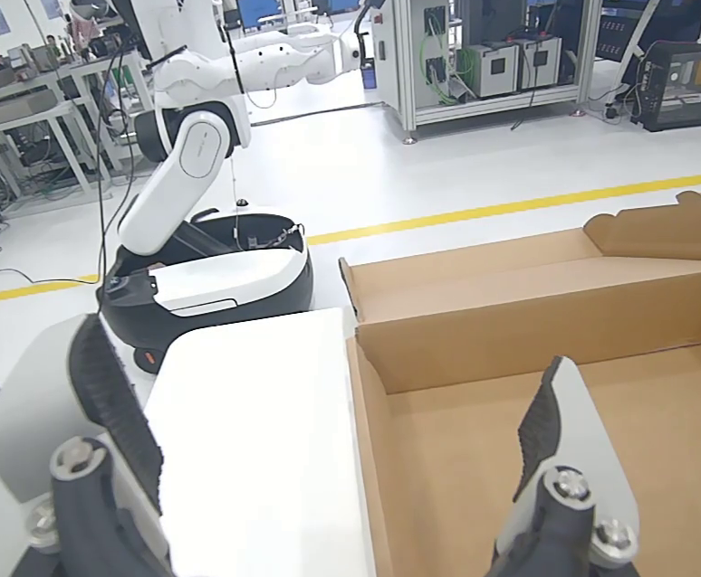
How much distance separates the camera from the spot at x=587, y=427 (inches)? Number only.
3.8

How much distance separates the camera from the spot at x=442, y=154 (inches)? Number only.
107.3

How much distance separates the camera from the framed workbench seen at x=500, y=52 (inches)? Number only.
111.0

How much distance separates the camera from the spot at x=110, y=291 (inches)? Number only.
51.5

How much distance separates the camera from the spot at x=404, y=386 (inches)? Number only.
13.9

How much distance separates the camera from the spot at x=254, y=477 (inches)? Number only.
12.5

